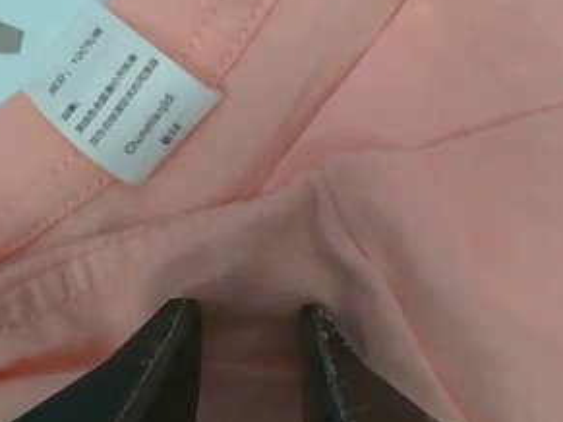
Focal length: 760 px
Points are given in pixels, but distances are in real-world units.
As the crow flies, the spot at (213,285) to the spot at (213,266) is 0.004 metres.
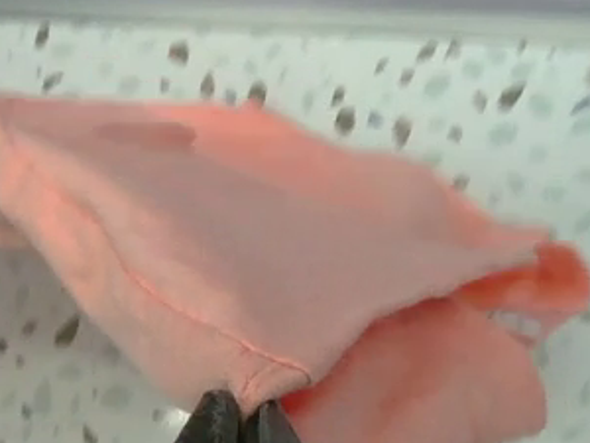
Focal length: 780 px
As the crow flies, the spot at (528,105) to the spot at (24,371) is 0.394 metres.
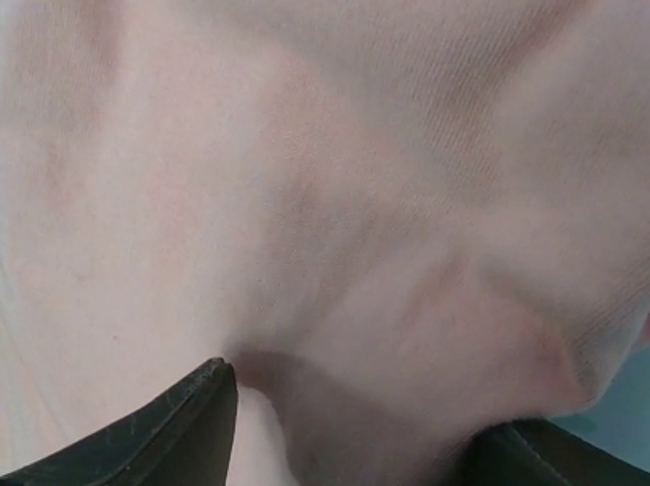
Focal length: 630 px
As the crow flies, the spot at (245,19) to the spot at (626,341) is 0.093 metres.
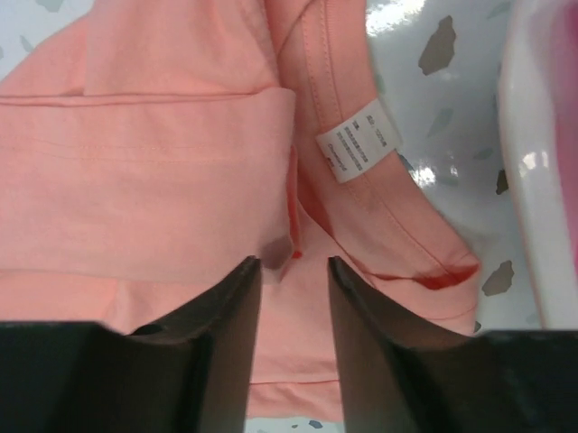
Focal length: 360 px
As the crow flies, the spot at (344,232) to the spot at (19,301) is 0.245 metres.
